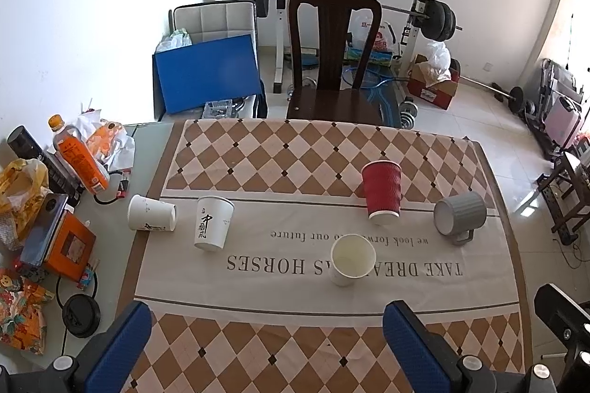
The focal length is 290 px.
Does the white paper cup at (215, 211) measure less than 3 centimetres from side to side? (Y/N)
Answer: N
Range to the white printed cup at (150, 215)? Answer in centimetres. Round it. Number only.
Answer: 52
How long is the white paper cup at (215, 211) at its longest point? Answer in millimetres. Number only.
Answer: 100
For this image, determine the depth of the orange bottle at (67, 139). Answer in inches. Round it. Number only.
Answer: 18
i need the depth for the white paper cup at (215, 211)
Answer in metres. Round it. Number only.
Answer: 0.51
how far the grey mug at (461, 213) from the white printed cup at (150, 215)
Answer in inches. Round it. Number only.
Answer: 24
